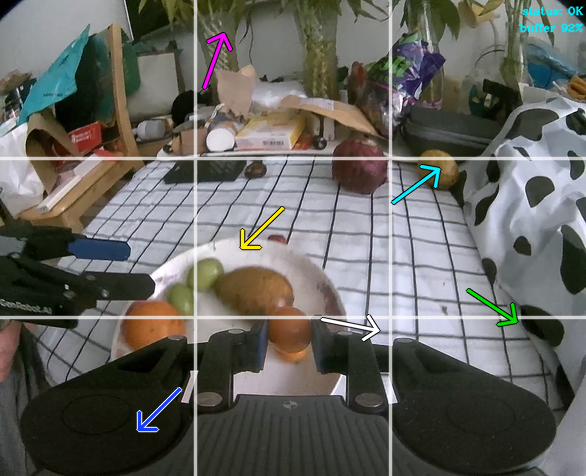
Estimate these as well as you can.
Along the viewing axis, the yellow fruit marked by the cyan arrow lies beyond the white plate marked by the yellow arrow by 5.9 centimeters.
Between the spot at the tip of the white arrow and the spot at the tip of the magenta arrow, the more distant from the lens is the spot at the tip of the magenta arrow.
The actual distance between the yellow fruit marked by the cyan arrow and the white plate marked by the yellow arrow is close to 28.2 centimeters.
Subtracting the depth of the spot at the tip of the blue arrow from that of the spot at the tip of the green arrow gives 15.5 centimeters.
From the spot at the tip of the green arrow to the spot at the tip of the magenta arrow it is 71.8 centimeters.
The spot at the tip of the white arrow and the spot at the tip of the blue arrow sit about 20.9 centimeters from each other.
